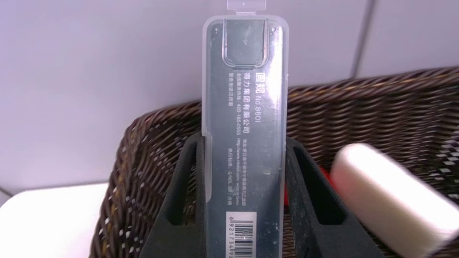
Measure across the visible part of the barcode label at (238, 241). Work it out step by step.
True size ≈ 1.3 cm
Edges: (226, 241), (255, 242)
Apparent size = √((255 − 226)² + (242 − 241)²) = 29 px
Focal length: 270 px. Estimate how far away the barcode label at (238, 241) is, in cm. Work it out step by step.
Distance = focal length × true size ÷ apparent size = 270 × 1.3 ÷ 29 = 12.1 cm
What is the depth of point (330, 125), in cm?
21.9
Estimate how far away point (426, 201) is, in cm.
17.0
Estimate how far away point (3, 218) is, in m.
0.32
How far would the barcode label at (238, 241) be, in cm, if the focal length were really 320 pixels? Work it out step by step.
Distance = focal length × true size ÷ apparent size = 320 × 1.3 ÷ 29 = 14.3 cm
